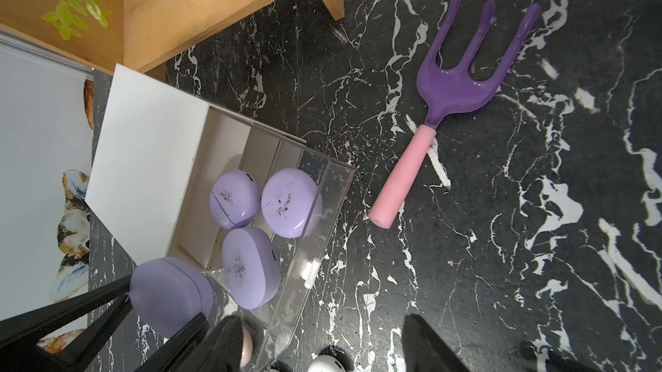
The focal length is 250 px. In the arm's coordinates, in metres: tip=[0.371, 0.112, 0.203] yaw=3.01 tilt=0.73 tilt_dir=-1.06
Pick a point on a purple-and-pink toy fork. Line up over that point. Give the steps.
Purple-and-pink toy fork: pixel (450, 93)
Going straight down, the gripper lands at: (410, 254)
Gap right in the image: about 0.042 m
Gap up in the image: about 0.145 m
Image right, in the arm's axes = (cos(yaw), sin(yaw)) = (cos(3.01), sin(3.01)) = (-0.991, 0.131)
Image up, in the arm's axes = (-sin(yaw), cos(yaw)) = (-0.131, -0.991)
Move = gap right * image right + gap up * image up = 0.042 * (-0.991, 0.131) + 0.145 * (-0.131, -0.991) = (-0.061, -0.138) m
Goal = tip + move = (0.371, 0.112) + (-0.061, -0.138) = (0.310, -0.026) m
Length of the move = sqrt((-0.061)^2 + (-0.138)^2) = 0.151 m
Lined up already (within 0.02 m)? 0.151 >= 0.02, so no
